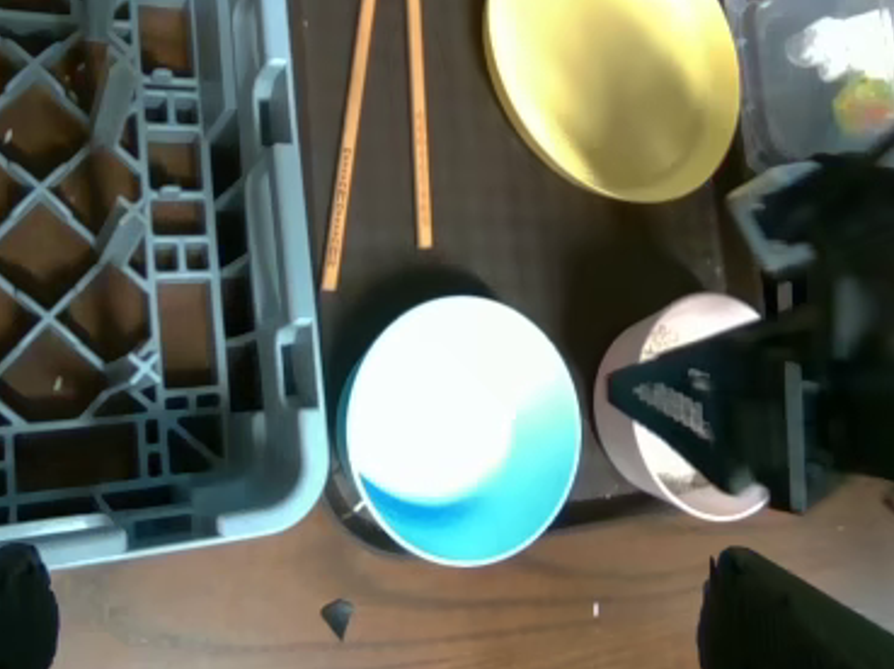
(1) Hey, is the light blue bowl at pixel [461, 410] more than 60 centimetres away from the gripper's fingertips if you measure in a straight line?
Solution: Nope.
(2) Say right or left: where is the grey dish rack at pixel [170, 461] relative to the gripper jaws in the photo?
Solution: Left.
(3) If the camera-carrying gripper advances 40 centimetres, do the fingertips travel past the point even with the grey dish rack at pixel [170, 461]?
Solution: Yep.
